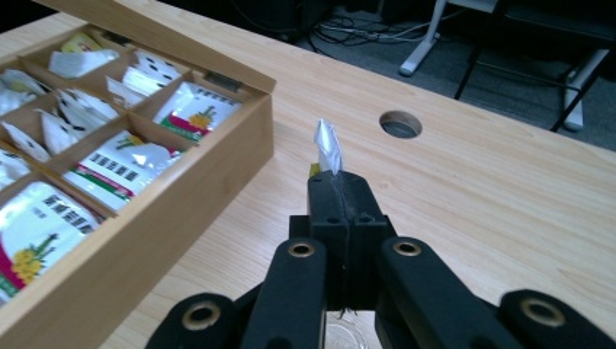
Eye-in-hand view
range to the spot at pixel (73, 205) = 195 mm
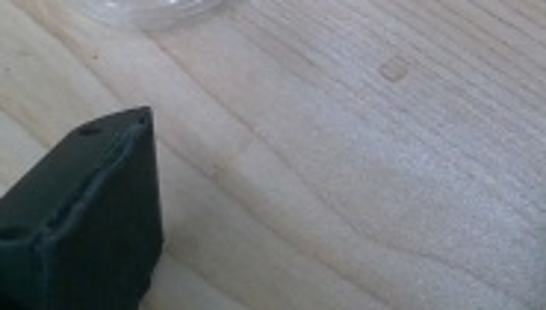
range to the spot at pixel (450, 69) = 116 mm
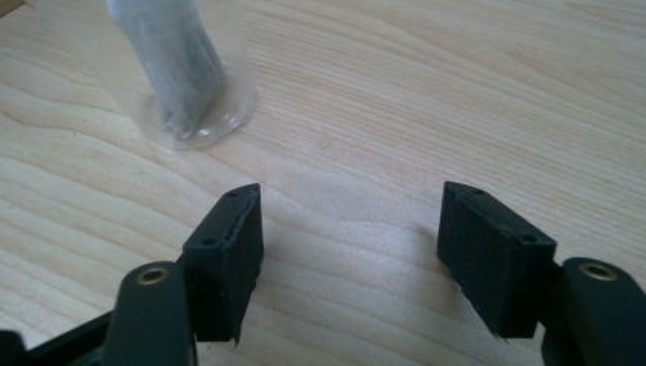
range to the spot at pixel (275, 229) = 111 mm
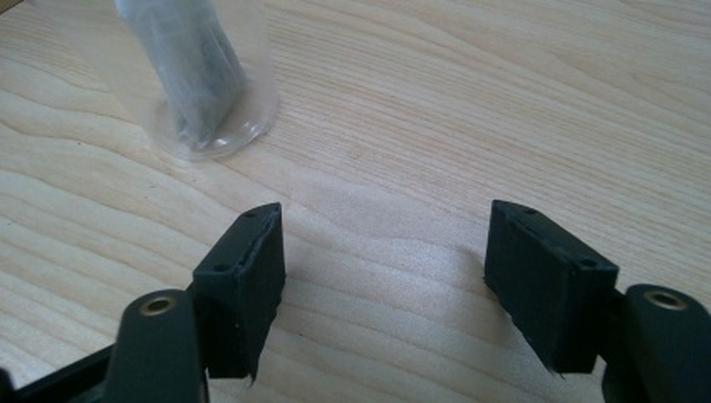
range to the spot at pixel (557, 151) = 131 mm
